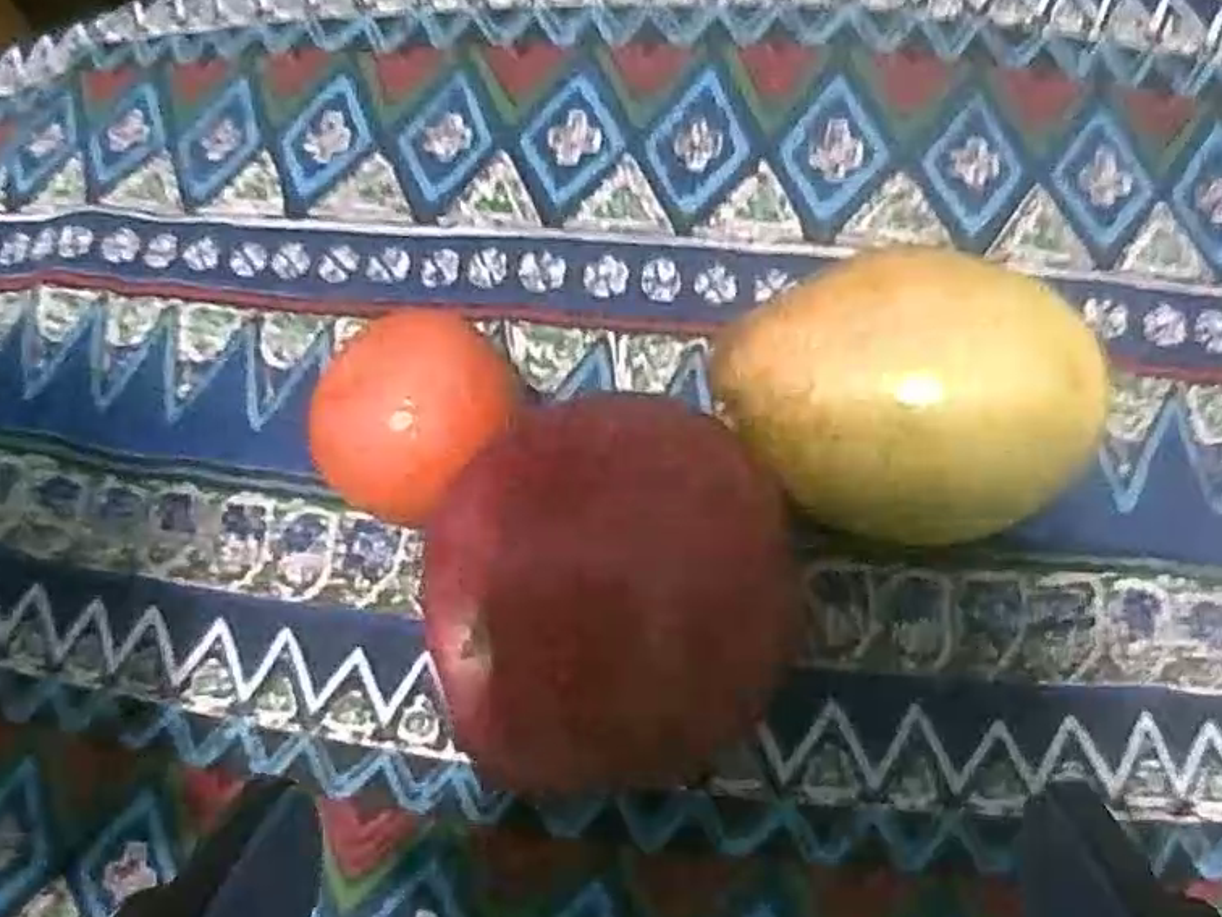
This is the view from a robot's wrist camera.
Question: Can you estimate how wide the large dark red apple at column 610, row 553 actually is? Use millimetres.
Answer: 65 mm.

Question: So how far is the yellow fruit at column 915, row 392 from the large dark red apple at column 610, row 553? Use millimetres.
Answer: 61 mm.

